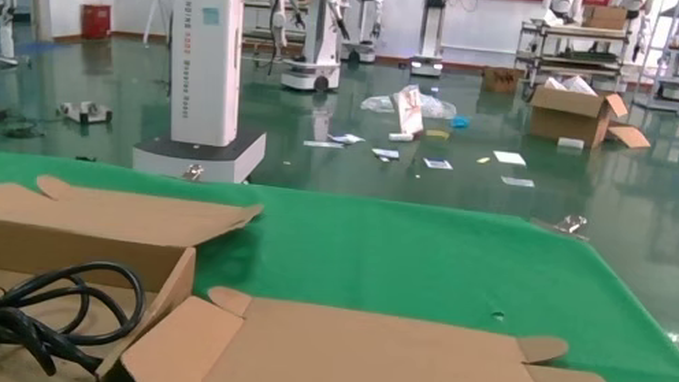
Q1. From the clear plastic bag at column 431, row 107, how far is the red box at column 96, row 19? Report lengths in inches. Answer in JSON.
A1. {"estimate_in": 172.4}

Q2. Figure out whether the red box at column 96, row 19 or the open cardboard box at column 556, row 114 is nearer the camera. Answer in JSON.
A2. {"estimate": "open cardboard box"}

